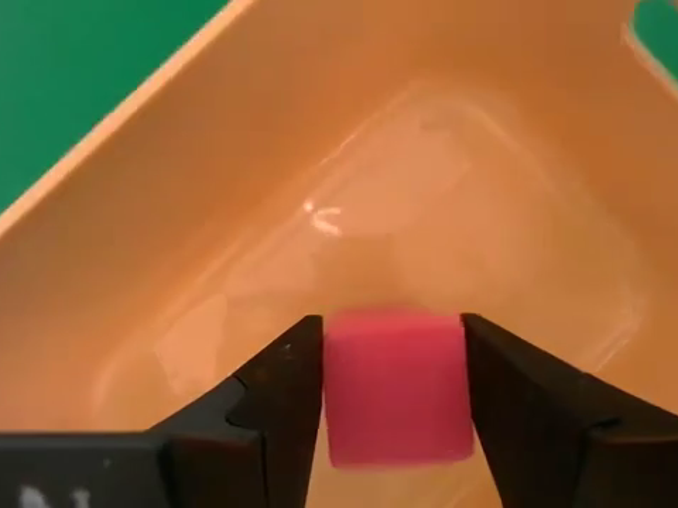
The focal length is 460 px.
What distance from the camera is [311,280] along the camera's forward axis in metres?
0.164

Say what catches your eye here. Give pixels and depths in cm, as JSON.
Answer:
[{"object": "pink block", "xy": [393, 388], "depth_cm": 9.2}]

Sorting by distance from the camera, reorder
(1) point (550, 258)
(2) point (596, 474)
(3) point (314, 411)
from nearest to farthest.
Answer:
(2) point (596, 474), (3) point (314, 411), (1) point (550, 258)

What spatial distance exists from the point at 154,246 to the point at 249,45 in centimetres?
6.5

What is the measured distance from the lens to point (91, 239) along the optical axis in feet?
0.336

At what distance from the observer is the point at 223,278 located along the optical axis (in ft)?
0.535

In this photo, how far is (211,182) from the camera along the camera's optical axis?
0.412 ft

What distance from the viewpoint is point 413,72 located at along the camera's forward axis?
0.526ft

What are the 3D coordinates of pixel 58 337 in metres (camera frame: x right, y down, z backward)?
(-0.077, 0.023, -0.126)

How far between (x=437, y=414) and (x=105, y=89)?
155mm

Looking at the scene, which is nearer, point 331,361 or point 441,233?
point 331,361

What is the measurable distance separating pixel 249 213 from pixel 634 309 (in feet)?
0.466

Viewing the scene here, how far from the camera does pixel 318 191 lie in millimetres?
164

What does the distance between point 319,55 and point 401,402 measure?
0.281ft

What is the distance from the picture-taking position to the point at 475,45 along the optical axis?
15.4 centimetres

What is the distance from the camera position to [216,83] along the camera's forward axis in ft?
0.306

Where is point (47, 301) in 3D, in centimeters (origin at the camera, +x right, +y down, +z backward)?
(-6.9, 1.1, -10.8)

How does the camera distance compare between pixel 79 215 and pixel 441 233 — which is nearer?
pixel 79 215
